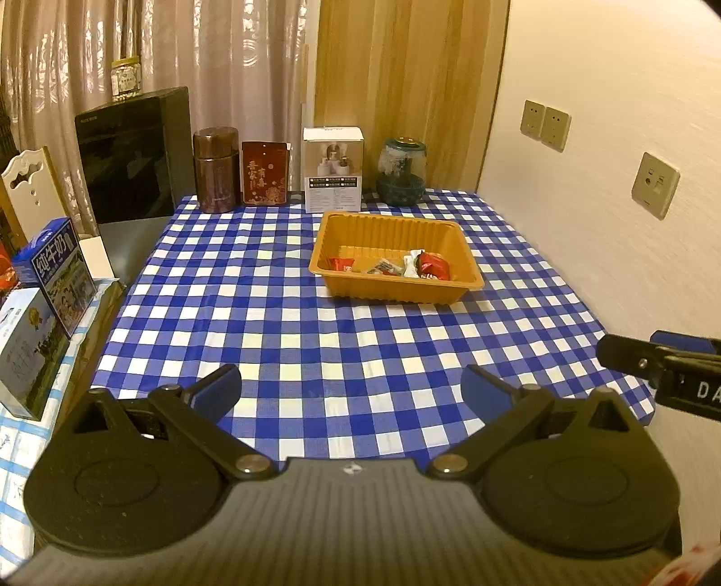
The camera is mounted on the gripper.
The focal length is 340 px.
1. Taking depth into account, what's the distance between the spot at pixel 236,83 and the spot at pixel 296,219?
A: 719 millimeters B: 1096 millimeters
B
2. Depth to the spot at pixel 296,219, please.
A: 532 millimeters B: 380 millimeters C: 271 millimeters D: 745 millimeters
D
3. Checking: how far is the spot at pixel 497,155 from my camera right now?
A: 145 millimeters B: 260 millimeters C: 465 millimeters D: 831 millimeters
D
